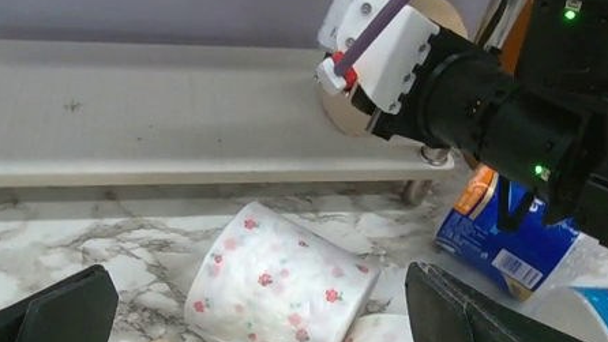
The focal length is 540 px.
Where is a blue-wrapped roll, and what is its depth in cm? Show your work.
Pixel: (511, 245)
Opposite edges: (456, 200), (555, 268)
Apparent span = √((555 - 456)² + (268 - 200)²) = 120 px
Actual span ≈ 9.8 cm
Distance = focal length · actual span / apparent span = 540 · 9.8 / 120 = 44.1 cm
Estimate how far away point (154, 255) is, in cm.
49.3
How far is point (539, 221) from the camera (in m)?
0.451
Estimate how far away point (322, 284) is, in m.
0.378
